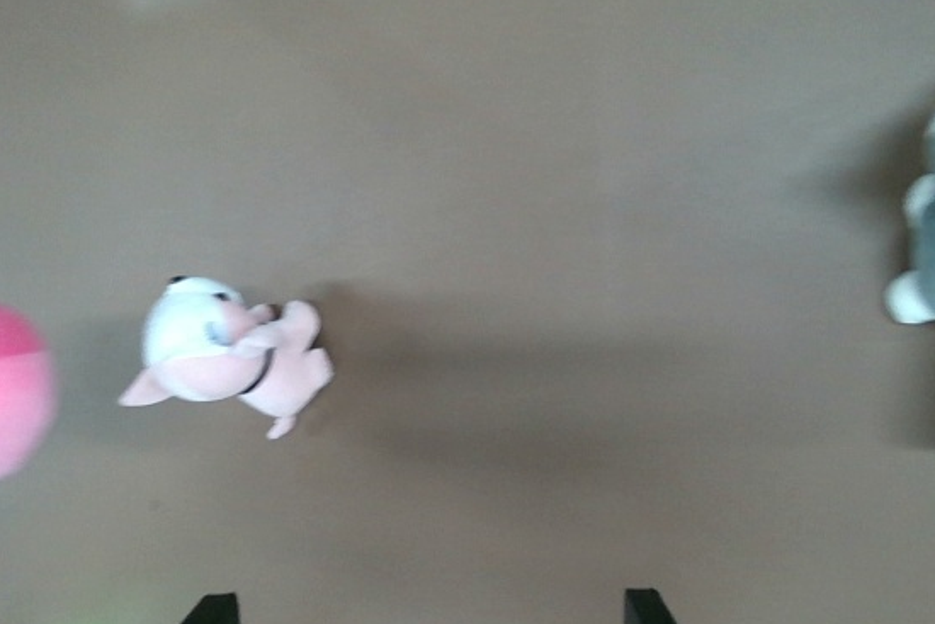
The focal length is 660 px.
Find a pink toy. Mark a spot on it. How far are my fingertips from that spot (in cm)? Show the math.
Where the fingertips would meet: at (433, 602), depth ≈ 16.4 cm
Pink toy: at (209, 347), depth ≈ 56.4 cm
Forward = object depth - fingertip depth = 56.4 - 16.4 = 40.0 cm
Right of the fingertips ≈ -21.9 cm
Down from the fingertips ≈ -7.3 cm
Straight-line distance = √(forward² + right² + down²) = √(40.0² + (-21.9)² + (-7.3)²) = 46.2 cm
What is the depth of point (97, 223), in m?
0.790
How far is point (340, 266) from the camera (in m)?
0.681
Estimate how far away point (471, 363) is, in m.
0.650
